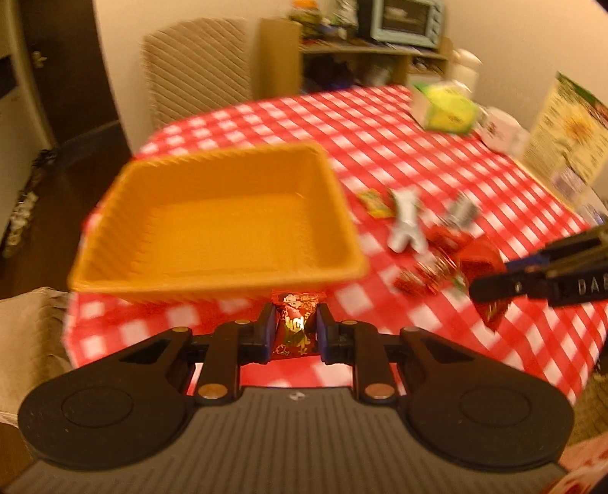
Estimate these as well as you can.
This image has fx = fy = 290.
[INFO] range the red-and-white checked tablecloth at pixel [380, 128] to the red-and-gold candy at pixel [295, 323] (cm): 50.8
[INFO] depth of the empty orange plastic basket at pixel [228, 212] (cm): 35.7
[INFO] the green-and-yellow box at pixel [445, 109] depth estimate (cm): 49.9
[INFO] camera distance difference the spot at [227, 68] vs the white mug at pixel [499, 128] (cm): 48.4
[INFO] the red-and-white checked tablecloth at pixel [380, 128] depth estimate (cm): 53.0
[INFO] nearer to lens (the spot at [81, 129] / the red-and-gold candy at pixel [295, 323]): red-and-gold candy at pixel [295, 323]
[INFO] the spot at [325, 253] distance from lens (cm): 29.1
